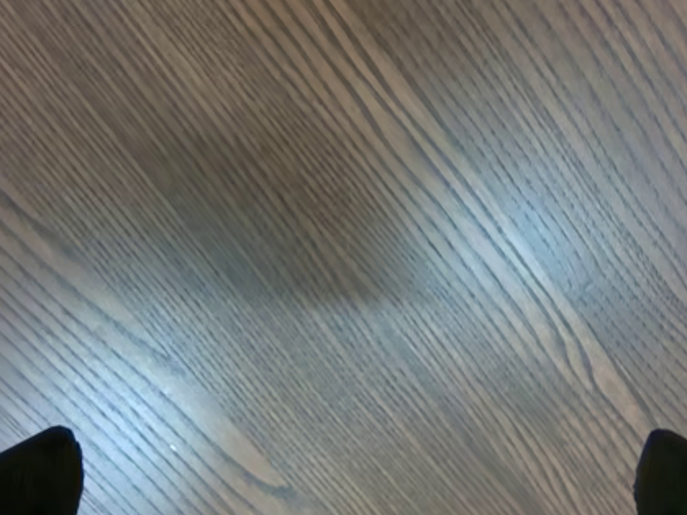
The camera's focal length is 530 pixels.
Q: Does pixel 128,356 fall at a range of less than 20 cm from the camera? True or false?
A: false
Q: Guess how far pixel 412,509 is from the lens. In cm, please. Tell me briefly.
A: It's roughly 26.4 cm from the lens.
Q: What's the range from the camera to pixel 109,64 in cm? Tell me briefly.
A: Estimated at 22.4 cm.
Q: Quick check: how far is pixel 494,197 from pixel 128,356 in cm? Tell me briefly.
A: The distance is about 18.2 cm.
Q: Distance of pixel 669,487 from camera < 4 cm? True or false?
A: false
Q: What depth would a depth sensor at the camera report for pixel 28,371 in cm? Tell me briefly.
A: 25.0 cm from the camera.
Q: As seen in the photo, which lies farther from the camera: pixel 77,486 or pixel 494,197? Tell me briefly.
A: Pixel 494,197 is deeper.
